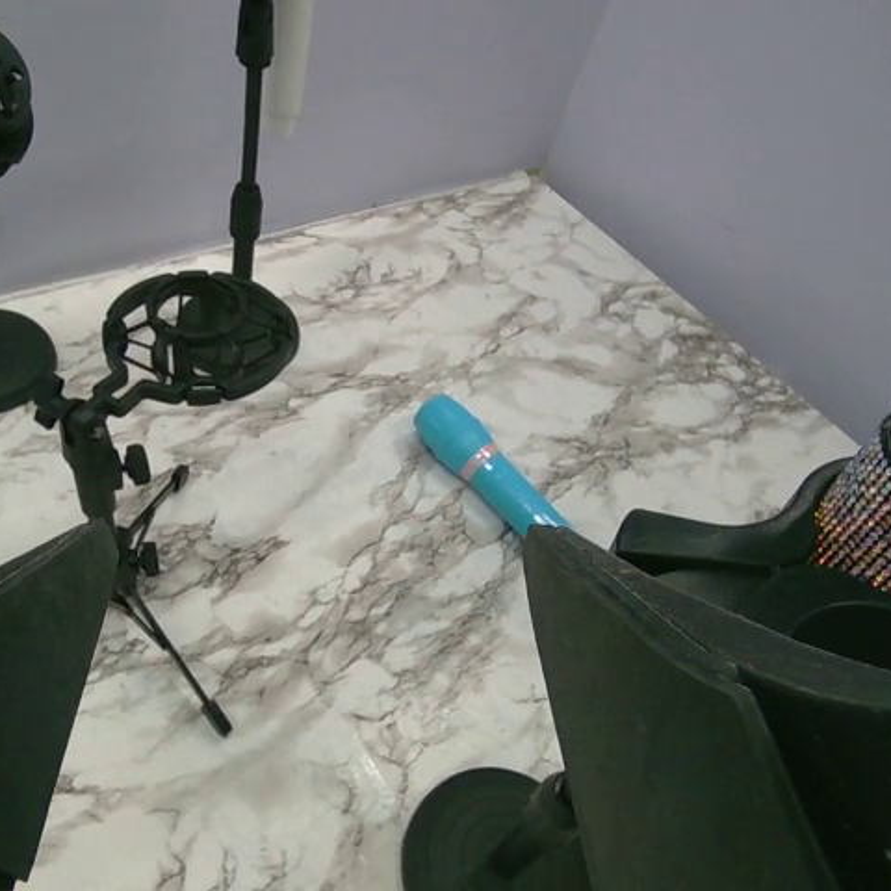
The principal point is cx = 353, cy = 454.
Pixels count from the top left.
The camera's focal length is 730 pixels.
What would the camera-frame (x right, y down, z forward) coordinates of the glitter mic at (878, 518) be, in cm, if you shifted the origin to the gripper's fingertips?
(12.6, -0.4, 1.5)

